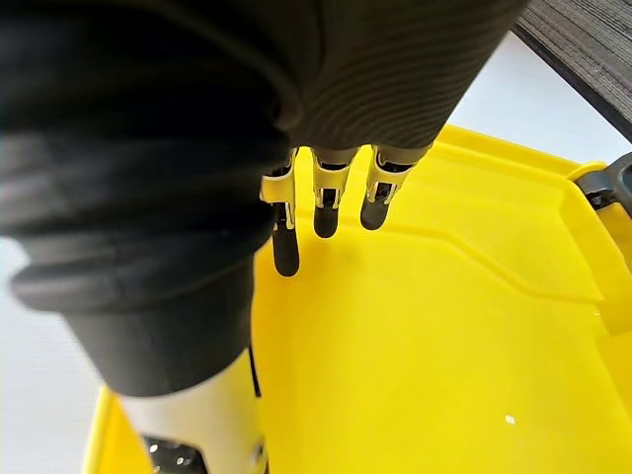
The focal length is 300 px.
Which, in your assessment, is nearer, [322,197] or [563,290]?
[322,197]

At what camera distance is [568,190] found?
0.908ft

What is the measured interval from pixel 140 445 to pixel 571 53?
93.8cm

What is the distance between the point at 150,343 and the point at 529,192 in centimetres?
33.5

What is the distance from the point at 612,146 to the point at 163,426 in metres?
0.616

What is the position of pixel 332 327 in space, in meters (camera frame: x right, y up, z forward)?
(0.015, -0.046, 0.177)

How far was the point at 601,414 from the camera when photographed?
0.620 feet

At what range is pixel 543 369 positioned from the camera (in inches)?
7.70

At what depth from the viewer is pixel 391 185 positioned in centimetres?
13.1

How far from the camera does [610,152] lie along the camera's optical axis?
15.97 inches

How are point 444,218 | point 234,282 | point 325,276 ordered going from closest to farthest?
point 234,282
point 325,276
point 444,218

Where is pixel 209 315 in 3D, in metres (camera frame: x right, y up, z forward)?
(-0.020, -0.014, 0.062)

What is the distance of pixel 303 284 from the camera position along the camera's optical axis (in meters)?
0.185

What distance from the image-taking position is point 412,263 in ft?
0.702

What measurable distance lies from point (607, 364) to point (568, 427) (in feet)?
0.221

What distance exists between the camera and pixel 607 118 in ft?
1.541

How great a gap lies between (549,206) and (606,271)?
71 mm

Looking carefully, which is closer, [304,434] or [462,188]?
[304,434]

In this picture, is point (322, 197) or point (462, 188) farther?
point (462, 188)

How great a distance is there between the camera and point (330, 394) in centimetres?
16.0

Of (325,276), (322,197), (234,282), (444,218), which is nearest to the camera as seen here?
(234,282)

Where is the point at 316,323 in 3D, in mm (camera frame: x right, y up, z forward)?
(5, -43, 176)

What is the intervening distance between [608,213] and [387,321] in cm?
24.2
